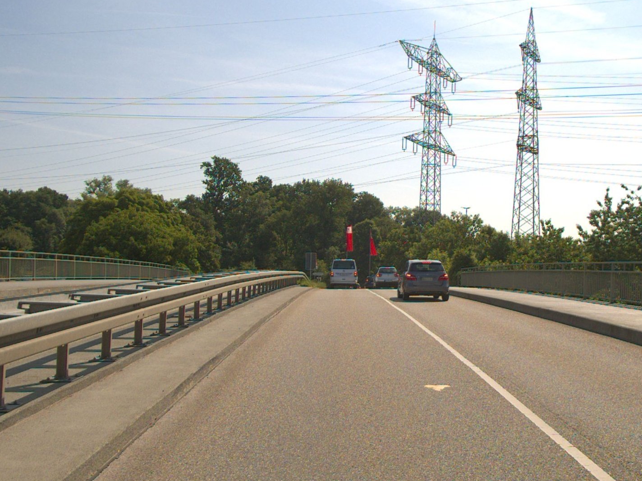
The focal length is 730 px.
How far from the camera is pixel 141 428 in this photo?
5.89 metres

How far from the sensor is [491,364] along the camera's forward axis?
9.98m

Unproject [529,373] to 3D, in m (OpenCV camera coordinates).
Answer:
(2.67, 1.63, 9.23)

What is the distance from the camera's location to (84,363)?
26.4 ft

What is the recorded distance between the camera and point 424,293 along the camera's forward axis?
2695 centimetres

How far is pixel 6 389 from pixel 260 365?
4009 mm

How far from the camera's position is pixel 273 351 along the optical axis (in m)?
11.2

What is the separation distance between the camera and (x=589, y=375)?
9.11 meters

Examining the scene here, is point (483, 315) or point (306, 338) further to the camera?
point (483, 315)

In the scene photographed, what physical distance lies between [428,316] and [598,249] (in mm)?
24047

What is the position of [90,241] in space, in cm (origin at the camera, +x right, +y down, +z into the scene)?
(-1871, 6, 6013)

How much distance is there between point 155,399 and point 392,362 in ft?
13.6

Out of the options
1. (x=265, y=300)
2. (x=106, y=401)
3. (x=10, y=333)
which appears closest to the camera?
(x=10, y=333)

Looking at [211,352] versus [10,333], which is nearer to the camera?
[10,333]

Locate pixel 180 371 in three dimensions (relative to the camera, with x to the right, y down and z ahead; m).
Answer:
(-1.59, 1.42, 8.31)

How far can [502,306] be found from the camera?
23.0 meters

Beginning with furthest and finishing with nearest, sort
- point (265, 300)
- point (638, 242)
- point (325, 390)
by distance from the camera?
point (638, 242) → point (265, 300) → point (325, 390)

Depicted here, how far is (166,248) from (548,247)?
2983cm

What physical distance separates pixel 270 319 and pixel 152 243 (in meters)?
43.8

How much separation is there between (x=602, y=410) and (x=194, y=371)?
4409 mm

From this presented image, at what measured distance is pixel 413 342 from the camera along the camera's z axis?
12.6 m

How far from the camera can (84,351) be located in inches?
355

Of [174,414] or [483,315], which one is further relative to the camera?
[483,315]
